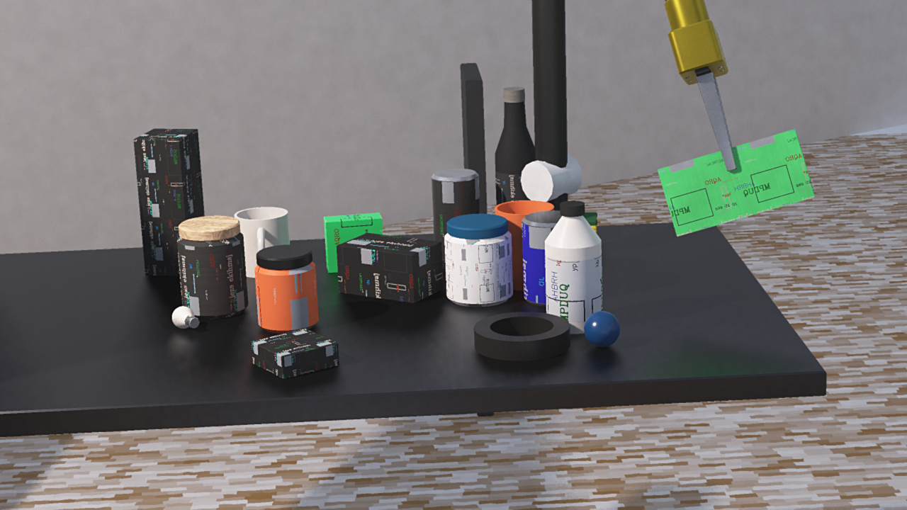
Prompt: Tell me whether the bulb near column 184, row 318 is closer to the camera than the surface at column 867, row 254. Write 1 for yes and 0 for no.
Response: 1

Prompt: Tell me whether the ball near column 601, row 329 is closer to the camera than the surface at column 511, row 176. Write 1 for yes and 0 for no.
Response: 1

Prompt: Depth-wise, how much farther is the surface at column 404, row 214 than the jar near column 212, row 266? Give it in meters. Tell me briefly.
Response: About 3.7 m further away.

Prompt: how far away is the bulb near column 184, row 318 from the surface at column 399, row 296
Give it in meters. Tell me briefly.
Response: approx 0.3 m

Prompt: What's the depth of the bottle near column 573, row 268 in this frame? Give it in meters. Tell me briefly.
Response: Close to 2.1 m.

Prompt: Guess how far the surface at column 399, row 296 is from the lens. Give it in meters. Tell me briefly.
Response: It's roughly 2.3 m from the lens.

